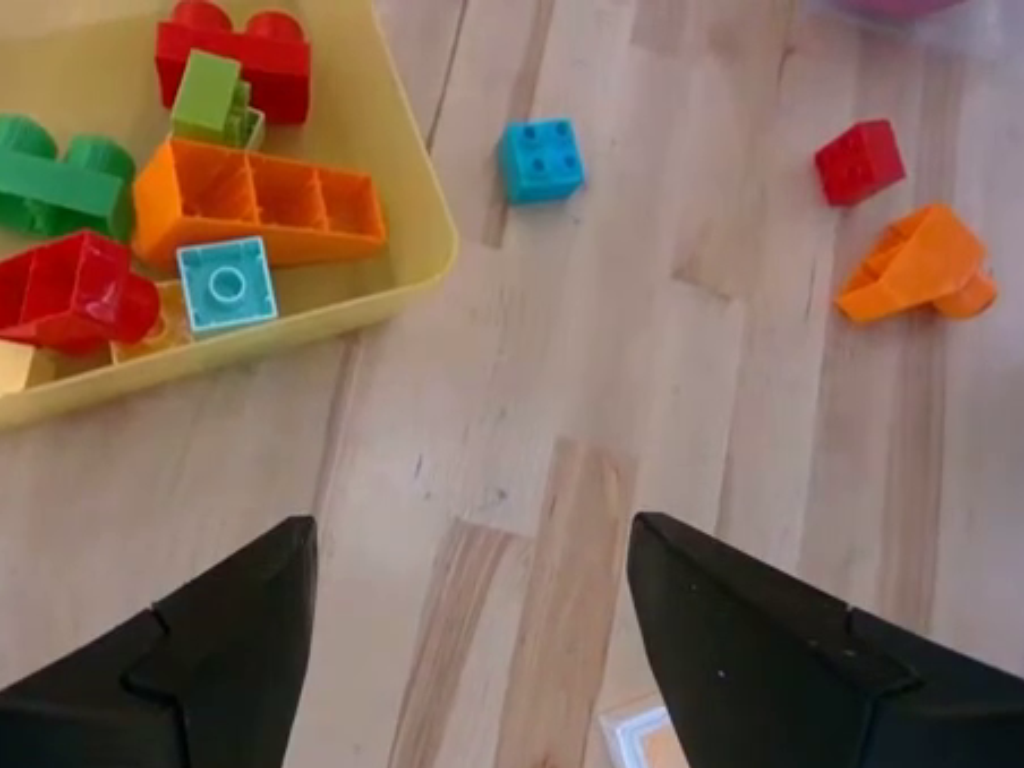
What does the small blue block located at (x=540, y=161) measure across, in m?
~0.037 meters

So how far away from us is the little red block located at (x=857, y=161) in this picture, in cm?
~37.1 centimeters

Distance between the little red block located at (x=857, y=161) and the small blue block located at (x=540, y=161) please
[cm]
~17.2 centimeters

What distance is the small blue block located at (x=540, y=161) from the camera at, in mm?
~339 millimeters

